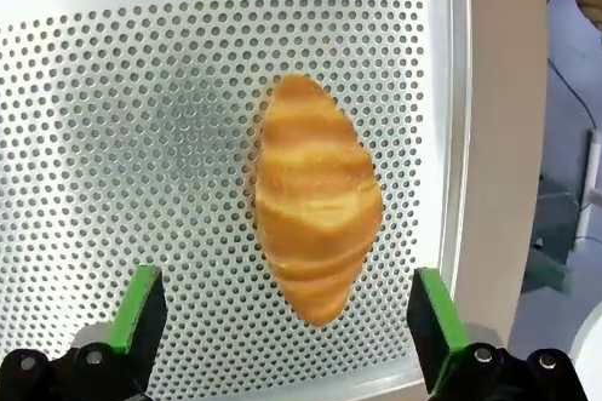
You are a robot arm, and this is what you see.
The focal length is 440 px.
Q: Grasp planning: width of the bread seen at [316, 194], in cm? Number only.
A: 6.6
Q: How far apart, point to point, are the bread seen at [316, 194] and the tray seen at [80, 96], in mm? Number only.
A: 135
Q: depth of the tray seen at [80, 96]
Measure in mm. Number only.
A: 216
